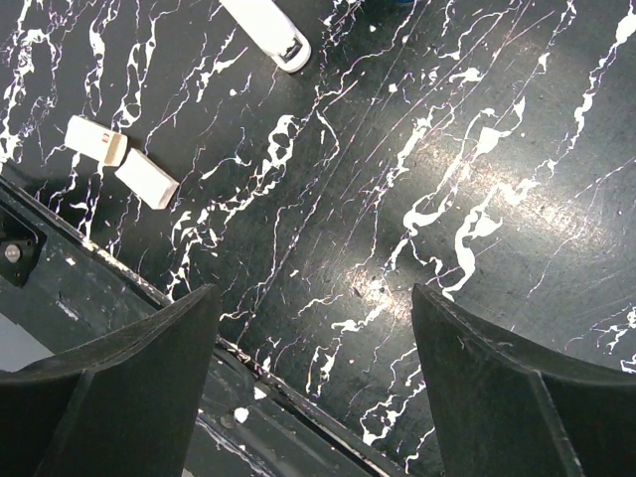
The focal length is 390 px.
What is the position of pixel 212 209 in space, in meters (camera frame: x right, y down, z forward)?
(-0.095, -0.030, 0.349)

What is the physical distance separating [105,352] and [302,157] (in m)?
0.258

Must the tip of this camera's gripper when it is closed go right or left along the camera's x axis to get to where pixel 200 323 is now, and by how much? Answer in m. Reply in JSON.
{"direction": "left", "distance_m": 0.037}

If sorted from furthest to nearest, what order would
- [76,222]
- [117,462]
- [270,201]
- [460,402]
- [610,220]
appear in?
[76,222], [270,201], [610,220], [460,402], [117,462]

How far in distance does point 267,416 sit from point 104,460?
304 millimetres

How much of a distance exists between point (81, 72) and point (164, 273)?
0.217 metres

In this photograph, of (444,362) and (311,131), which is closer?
(444,362)

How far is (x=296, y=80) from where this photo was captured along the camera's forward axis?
318 millimetres

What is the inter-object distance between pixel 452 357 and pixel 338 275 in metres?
0.216

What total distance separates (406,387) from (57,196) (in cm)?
39.0

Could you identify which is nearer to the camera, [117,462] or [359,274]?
[117,462]

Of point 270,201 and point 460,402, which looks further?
point 270,201

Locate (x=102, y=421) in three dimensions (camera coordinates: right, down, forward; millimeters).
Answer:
(-39, 32, 70)

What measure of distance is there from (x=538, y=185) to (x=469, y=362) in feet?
0.736

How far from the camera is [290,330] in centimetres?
33.6

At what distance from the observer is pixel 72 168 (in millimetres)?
393

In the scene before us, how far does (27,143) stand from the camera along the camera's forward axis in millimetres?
408

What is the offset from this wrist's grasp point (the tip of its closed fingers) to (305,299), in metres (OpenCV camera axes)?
(-0.009, 0.028, 0.180)

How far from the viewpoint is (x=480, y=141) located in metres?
0.281

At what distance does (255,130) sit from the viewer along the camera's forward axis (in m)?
0.331

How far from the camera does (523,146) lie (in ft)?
0.894

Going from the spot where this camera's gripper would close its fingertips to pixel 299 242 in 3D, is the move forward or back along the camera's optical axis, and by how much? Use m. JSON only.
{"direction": "forward", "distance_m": 0.178}

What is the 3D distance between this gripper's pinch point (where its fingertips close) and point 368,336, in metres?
0.181

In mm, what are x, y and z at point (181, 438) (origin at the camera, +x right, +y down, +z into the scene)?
(-39, 55, 109)

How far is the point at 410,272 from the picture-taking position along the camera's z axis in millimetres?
302

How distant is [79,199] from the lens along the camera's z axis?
39.3cm

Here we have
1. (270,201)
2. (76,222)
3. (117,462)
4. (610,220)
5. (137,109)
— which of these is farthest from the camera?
(76,222)
